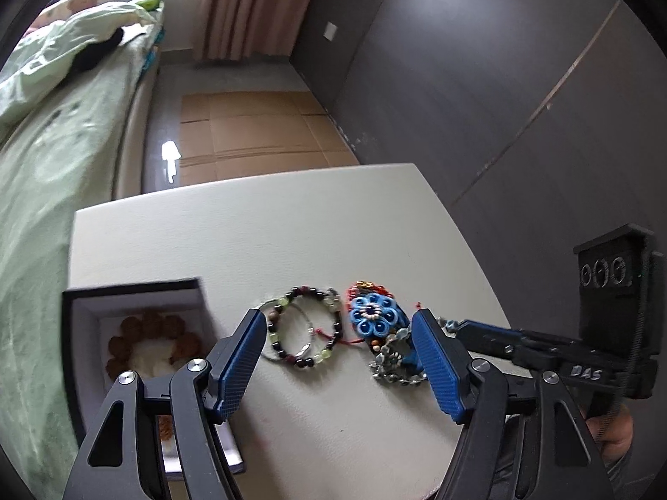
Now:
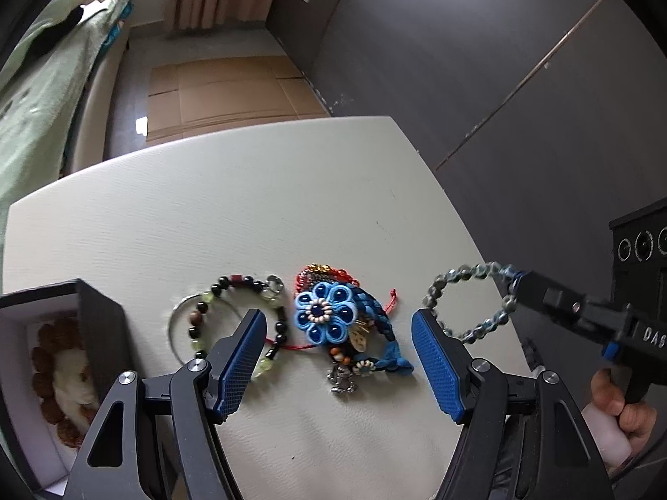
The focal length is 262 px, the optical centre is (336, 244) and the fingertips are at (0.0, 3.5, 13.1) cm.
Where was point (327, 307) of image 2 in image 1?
[378, 309]
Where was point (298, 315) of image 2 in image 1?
[353, 314]
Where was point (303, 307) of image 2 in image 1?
[358, 307]
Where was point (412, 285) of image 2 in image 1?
[429, 301]
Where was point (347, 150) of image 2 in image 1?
[379, 194]
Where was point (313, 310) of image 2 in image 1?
[367, 309]
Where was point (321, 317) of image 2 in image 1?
[373, 314]
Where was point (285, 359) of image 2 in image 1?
[340, 350]
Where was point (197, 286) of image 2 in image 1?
[274, 293]
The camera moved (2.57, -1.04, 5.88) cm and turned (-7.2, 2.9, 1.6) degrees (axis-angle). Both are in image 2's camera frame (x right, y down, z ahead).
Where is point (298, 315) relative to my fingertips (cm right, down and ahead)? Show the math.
In image 1: (353, 314)
Lens distortion: small
Corrected for the turn = (353, 314) rotated by (7.2, -2.9, -1.6) degrees = (341, 279)
Shift in x = 341 - 298 = 43 px
Pixels from centre = 341 - 336 = 5 px
Depth = (focal length · move right - pixels from centre · move ahead) / shift = (262 · 2.57 - 5 · 5.88) / 43 = (673.34 - 29.4) / 43 = 643.94 / 43 = 15.0 cm
Right of the camera ≈ -2.3 cm
Down from the camera ≈ 4.2 cm
From the fingertips = (right, down, depth) - fingertips = (-2.3, 4.2, 15.0) - (0.0, 3.5, 13.1) = (-2.3, 0.7, 1.9) cm
Between the fingers? no
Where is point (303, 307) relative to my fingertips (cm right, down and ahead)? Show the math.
In image 1: (358, 307)
Lens distortion: small
Corrected for the turn = (358, 307) rotated by (7.2, -2.9, -1.6) degrees = (346, 272)
Shift in x = 346 - 303 = 43 px
Pixels from centre = 346 - 336 = 10 px
Depth = (focal length · move right - pixels from centre · move ahead) / shift = (262 · 2.57 - 10 · 5.88) / 43 = (673.34 - 58.8) / 43 = 614.54 / 43 = 14.3 cm
Right of the camera = (x - centre x) · depth / focal length = (303 - 336) · 14.3 / 262 = -1.8 cm
Down from the camera = (y - centre y) · depth / focal length = (307 - 244) · 14.3 / 262 = 3.4 cm
From the fingertips = (right, down, depth) - fingertips = (-1.8, 3.4, 14.3) - (0.0, 3.5, 13.1) = (-1.8, -0.1, 1.2) cm
Between the fingers? maybe
